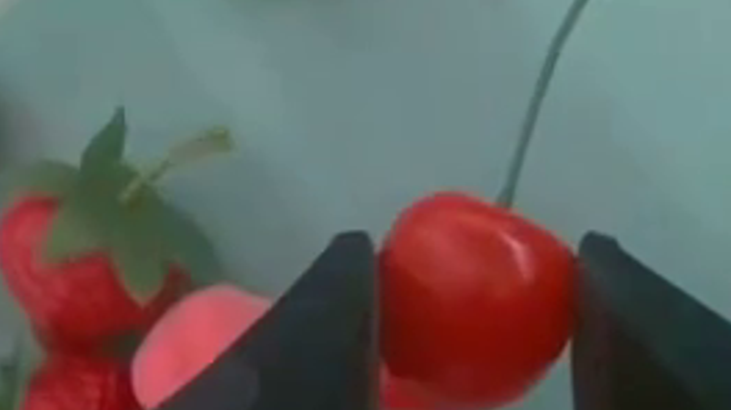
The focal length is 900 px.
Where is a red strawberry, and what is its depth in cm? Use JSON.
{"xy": [78, 405], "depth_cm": 14.6}
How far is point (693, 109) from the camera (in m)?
0.175
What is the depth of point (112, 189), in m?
0.156
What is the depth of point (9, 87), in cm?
18.5
